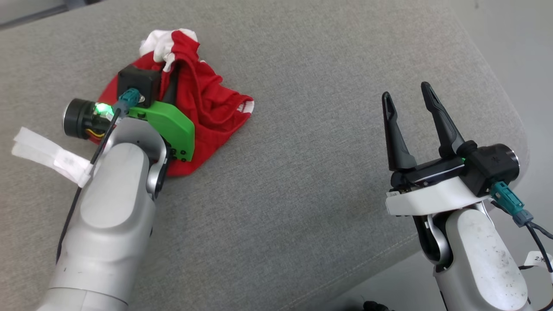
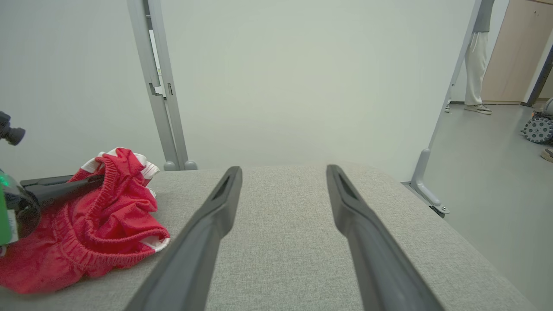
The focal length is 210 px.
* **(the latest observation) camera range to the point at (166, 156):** 0.741 metres
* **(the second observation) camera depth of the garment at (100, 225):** 0.232 metres
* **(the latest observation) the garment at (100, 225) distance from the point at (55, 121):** 0.669 metres
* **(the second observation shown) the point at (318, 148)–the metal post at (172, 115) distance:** 0.521 metres
